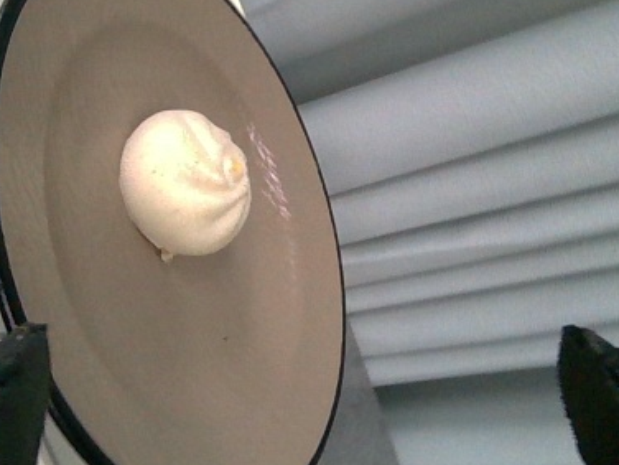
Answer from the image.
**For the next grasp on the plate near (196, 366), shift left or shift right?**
Going by the photo, left.

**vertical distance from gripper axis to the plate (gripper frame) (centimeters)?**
You need 11.6 centimetres down.

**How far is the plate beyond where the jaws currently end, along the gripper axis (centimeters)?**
11.3 centimetres from the fingertips.

